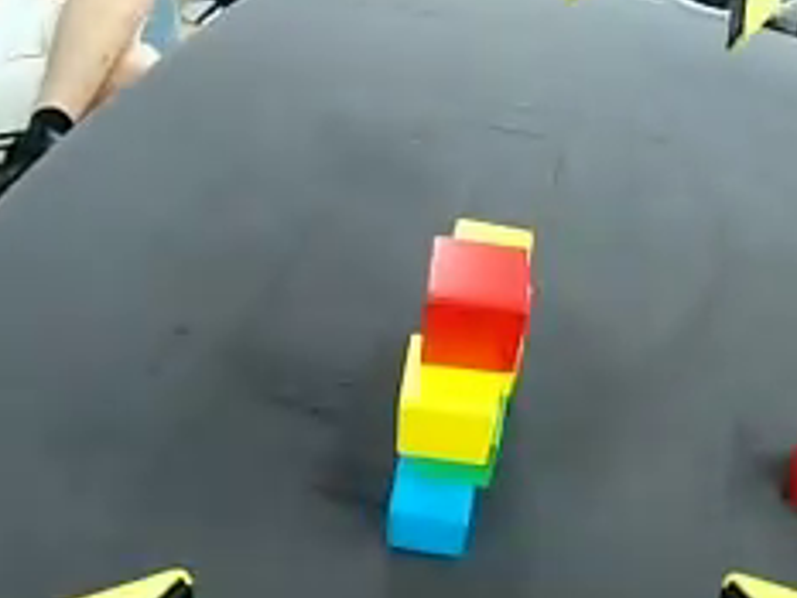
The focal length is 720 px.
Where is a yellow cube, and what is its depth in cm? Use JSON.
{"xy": [446, 408], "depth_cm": 22.0}
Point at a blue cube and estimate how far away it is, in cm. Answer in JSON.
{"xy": [432, 510], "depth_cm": 26.0}
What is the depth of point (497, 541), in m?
0.29
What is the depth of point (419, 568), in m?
0.28
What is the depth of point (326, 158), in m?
0.46
